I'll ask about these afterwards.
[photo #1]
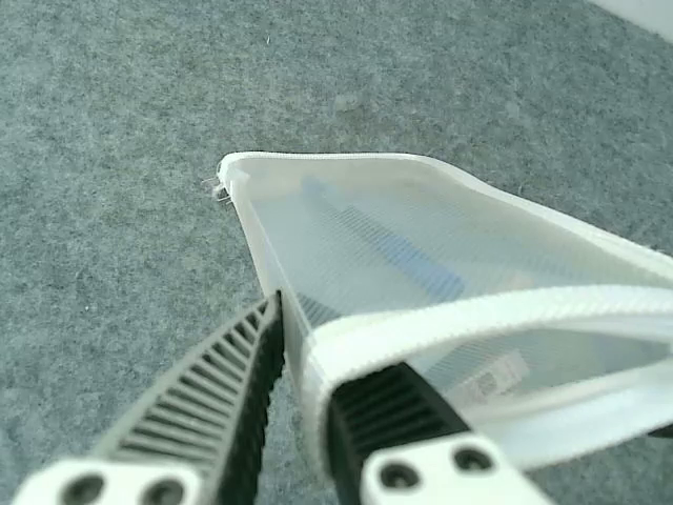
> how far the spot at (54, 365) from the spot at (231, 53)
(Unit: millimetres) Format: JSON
{"result_mm": 233}
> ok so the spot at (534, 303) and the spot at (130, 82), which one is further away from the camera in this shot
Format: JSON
{"result": "spot at (130, 82)"}
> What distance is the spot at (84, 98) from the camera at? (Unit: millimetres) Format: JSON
{"result_mm": 311}
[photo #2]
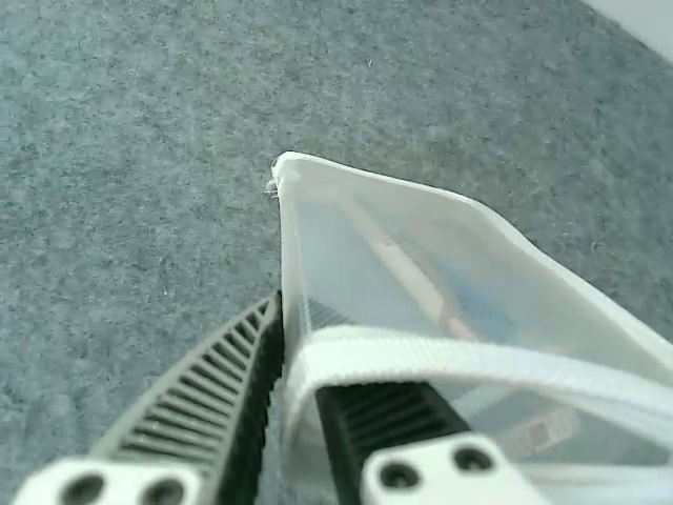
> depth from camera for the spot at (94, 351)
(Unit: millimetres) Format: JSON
{"result_mm": 257}
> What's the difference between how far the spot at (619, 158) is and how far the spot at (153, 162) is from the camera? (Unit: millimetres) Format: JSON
{"result_mm": 75}
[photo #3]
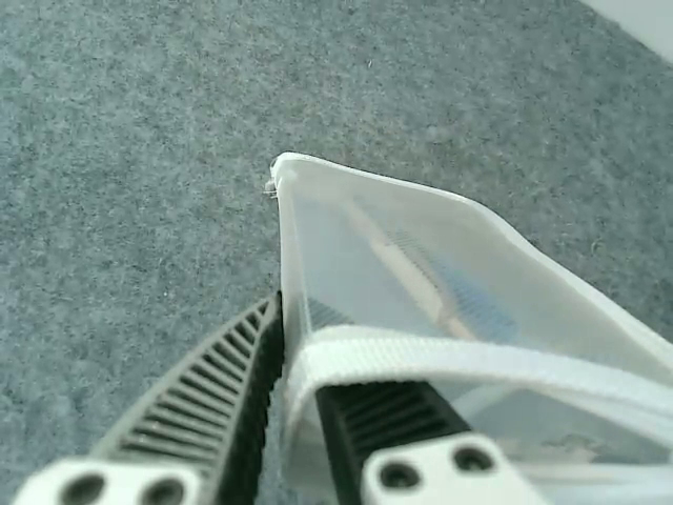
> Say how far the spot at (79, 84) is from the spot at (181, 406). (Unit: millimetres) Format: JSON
{"result_mm": 290}
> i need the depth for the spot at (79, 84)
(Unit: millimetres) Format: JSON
{"result_mm": 306}
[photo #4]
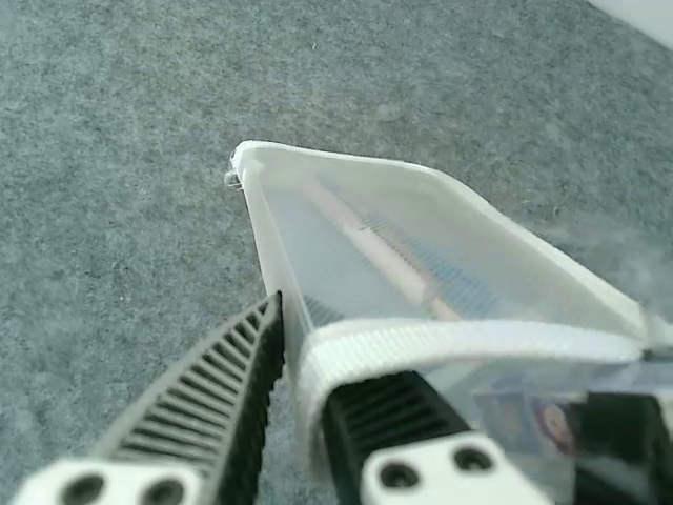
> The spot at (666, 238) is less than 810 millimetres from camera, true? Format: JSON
{"result": true}
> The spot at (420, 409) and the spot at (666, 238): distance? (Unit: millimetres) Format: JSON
{"result_mm": 349}
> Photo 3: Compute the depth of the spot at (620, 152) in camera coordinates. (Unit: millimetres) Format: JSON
{"result_mm": 374}
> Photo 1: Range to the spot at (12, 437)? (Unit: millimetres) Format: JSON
{"result_mm": 243}
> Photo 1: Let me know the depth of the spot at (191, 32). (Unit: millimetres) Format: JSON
{"result_mm": 340}
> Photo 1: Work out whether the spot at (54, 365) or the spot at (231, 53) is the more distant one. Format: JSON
{"result": "spot at (231, 53)"}
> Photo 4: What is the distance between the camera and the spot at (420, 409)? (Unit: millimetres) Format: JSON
{"result_mm": 89}
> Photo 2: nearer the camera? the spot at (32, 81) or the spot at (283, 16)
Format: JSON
{"result": "spot at (32, 81)"}
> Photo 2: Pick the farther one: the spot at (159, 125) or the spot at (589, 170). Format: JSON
{"result": "spot at (589, 170)"}
